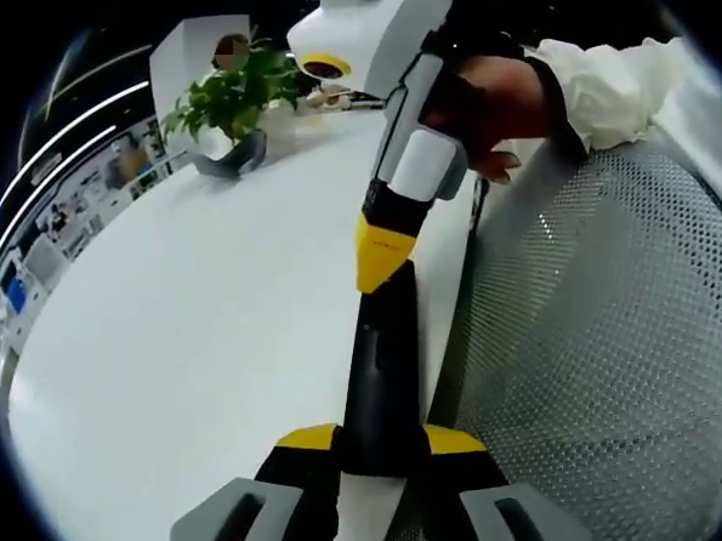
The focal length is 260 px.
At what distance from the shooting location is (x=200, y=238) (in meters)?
0.297

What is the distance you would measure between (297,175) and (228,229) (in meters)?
0.172

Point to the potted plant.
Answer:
(239, 92)

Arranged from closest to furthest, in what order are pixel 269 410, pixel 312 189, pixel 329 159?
1. pixel 269 410
2. pixel 312 189
3. pixel 329 159

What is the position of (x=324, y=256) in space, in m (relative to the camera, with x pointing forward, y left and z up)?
(0.229, 0.033, 0.013)

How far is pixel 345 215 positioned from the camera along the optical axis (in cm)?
28.4

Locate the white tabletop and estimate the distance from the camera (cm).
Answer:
(200,337), 17.2 cm

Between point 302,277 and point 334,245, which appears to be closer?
point 302,277

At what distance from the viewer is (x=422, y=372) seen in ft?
0.449

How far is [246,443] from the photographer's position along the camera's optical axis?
111 mm

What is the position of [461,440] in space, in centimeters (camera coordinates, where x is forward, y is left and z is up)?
(7.6, -3.7, -6.4)

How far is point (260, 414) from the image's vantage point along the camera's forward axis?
12.5 cm

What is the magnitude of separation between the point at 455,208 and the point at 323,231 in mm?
153

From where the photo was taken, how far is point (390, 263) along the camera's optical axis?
142 millimetres

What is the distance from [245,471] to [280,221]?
0.841 feet

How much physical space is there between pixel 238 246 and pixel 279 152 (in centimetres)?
41.0

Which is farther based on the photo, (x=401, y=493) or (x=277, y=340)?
(x=277, y=340)

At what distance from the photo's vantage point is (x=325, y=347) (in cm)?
15.8

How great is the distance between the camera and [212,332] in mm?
175
